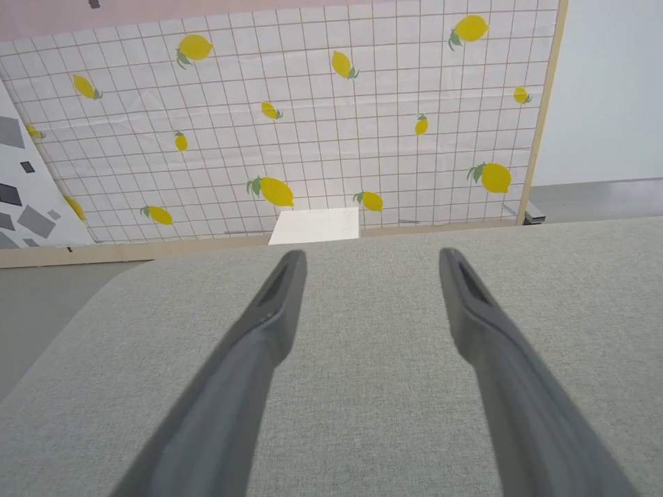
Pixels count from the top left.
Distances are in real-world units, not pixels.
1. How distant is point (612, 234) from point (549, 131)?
Around 744 millimetres.
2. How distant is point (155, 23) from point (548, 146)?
Around 1090 millimetres.
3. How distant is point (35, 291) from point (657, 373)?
Around 1397 millimetres.
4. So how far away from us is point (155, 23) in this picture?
Its depth is about 699 millimetres.
